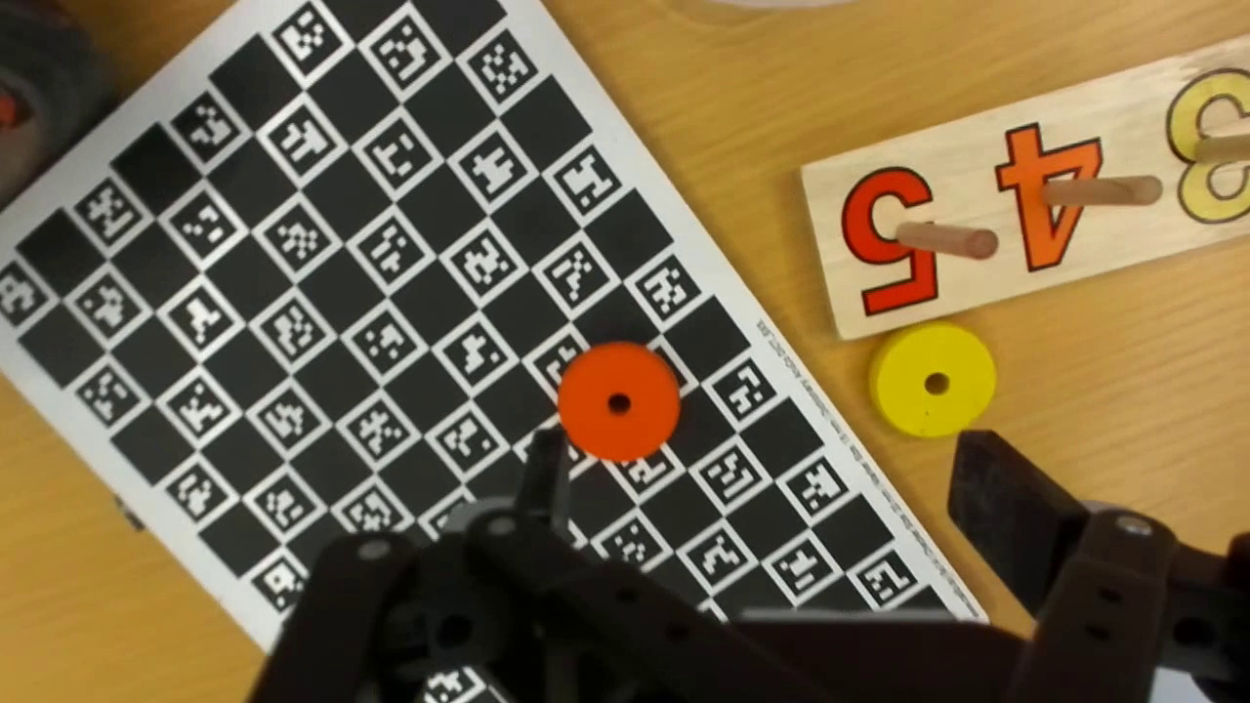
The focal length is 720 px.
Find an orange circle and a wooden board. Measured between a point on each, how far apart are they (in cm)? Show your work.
Orange circle: at (618, 398), depth ≈ 22.0 cm
Wooden board: at (961, 174), depth ≈ 20.3 cm
Gap in the image plane ≈ 11.7 cm
Depth gap = 22.0 - 20.3 = 1.7 cm
Distance = √(gap in the image plane² + depth gap²) = √(11.7² + 1.7²) = 11.8 cm
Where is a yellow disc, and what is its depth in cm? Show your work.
Position in the image: (931, 374)
Edge pixels: (888, 422), (974, 336)
Apparent size = √((974 - 888)² + (422 - 336)²) = 122 px
True size ≈ 3.6 cm
Distance = focal length · true size / apparent size = 720 · 3.6 / 122 = 21.2 cm
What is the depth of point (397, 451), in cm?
22.9
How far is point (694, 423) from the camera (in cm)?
22.6
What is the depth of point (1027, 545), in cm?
13.0
